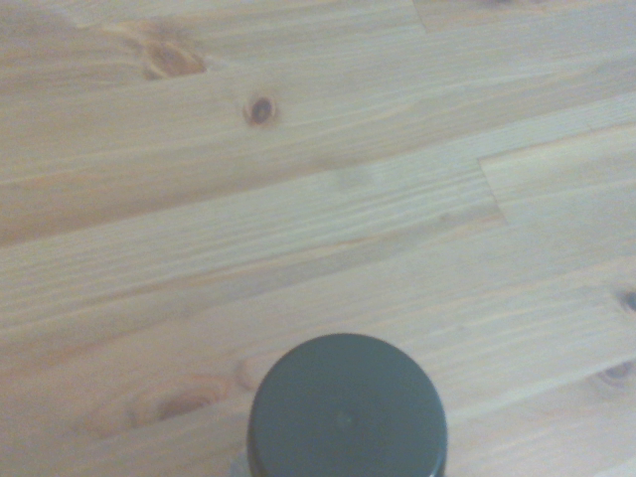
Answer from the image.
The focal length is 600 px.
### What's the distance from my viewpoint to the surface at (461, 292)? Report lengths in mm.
Roughly 348 mm from the viewpoint.

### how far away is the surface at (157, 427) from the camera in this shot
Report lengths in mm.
That's 295 mm.

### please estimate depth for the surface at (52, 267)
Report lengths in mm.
The camera is 314 mm from the surface at (52, 267).

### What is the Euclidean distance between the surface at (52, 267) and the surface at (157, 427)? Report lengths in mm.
99 mm

